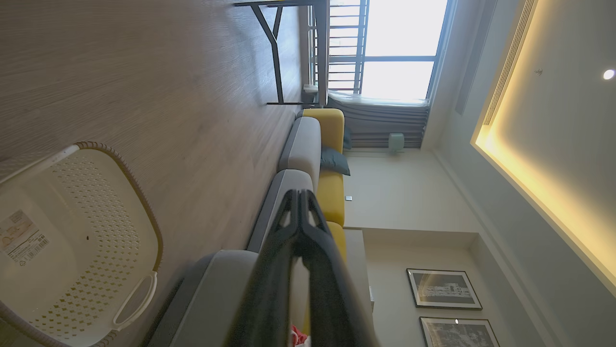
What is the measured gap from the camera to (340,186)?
2.681 meters

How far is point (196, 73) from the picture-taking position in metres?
0.874

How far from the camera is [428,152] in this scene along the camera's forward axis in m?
3.811

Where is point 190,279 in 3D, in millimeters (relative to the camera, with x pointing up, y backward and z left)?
(-354, -724, 356)

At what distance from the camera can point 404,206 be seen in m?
2.785

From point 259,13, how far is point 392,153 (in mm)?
3142

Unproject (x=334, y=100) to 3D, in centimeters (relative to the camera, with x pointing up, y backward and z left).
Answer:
(101.8, -364.6, -44.8)

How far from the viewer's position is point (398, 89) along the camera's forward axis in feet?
12.128

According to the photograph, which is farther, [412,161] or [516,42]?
[412,161]

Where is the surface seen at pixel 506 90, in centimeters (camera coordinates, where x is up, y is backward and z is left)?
(80.9, -246.3, -218.6)

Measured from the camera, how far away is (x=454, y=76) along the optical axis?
3.196 meters

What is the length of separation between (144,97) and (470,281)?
2.904 metres

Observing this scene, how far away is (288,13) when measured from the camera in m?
2.406

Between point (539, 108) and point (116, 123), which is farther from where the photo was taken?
point (539, 108)

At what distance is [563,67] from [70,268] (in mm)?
3107

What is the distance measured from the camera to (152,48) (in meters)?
0.662

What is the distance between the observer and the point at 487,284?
2175 mm

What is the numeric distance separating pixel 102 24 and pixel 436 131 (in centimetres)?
404.2

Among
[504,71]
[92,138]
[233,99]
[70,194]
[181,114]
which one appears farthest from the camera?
[504,71]

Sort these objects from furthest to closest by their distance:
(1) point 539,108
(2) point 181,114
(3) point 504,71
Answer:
(3) point 504,71 → (1) point 539,108 → (2) point 181,114

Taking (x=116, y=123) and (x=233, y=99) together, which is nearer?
(x=116, y=123)

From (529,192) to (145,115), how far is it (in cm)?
287.5

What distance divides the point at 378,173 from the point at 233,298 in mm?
3003
